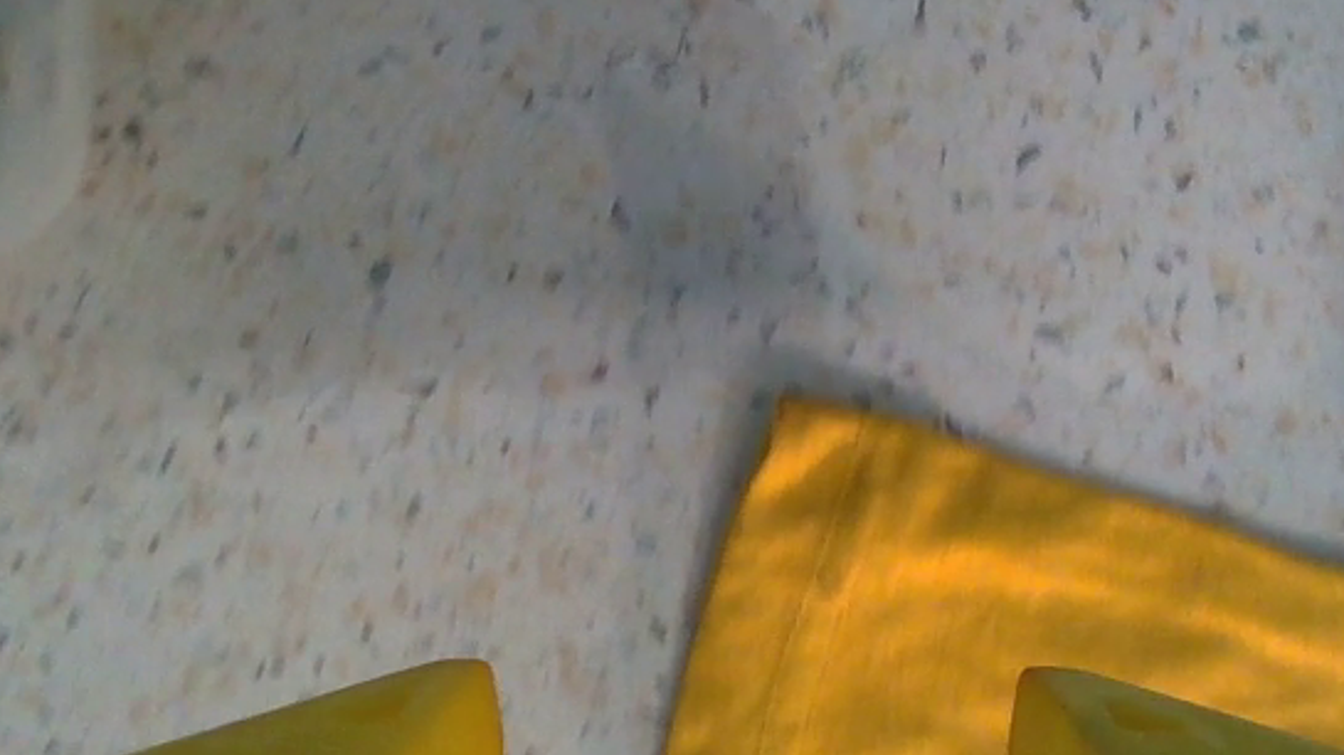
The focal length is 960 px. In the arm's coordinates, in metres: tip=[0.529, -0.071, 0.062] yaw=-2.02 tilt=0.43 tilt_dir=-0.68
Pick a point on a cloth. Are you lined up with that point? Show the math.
Cloth: at (901, 568)
Spot straight below the gripper: (723, 592)
Offset right in the picture ≈ 0.025 m
Offset up in the picture ≈ 0.003 m
Picture right, in the arm's axes = (cos(yaw), sin(yaw)) = (cos(-2.02), sin(-2.02)) = (-0.434, -0.901)
Picture up, in the arm's axes = (-sin(yaw), cos(yaw)) = (0.901, -0.434)
Move = offset right × picture right + offset up × picture up = 0.025 × (-0.434, -0.901) + 0.003 × (0.901, -0.434) = (-0.008, -0.024) m
New position = tip + move = (0.529, -0.071) + (-0.008, -0.024) = (0.521, -0.095) m
Distance to move = √((-0.008)² + (-0.024)²) = 0.025 m
Lined up (within 0.02 m)? 0.025 ≥ 0.02, so no
